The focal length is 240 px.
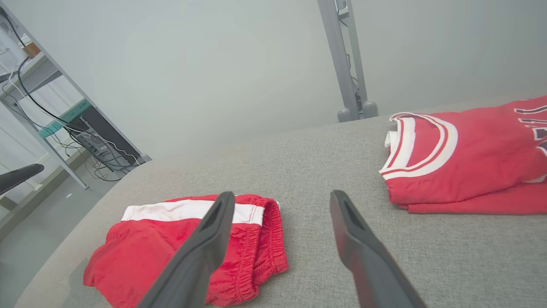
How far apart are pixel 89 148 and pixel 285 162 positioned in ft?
5.792

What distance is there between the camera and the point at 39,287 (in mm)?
440

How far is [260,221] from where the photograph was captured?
0.259 metres

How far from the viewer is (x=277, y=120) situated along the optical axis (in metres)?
0.829

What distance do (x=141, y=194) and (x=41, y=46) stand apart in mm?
811

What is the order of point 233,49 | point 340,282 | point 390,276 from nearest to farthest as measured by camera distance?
point 390,276 < point 340,282 < point 233,49

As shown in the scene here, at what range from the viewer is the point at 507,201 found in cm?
20.5

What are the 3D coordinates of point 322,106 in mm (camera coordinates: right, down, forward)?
(151, -146, 750)

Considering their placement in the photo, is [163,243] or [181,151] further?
[181,151]

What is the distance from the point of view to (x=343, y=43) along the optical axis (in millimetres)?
630

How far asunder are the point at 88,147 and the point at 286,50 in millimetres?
1614

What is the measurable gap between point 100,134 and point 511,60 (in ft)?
6.569

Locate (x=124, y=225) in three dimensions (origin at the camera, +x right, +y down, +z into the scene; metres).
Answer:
(-0.249, 0.120, 0.389)

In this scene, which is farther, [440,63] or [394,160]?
[440,63]

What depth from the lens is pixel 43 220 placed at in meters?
1.655

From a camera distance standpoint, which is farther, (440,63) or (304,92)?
(304,92)

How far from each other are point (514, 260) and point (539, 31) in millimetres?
600

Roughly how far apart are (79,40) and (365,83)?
955 millimetres

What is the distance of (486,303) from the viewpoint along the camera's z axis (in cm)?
16.1

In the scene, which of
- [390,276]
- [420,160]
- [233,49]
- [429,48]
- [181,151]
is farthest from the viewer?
[181,151]

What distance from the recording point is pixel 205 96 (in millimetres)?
847

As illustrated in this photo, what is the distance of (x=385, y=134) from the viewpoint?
0.369 m

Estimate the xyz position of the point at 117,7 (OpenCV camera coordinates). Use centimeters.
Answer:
(-45.7, -43.0, 72.8)
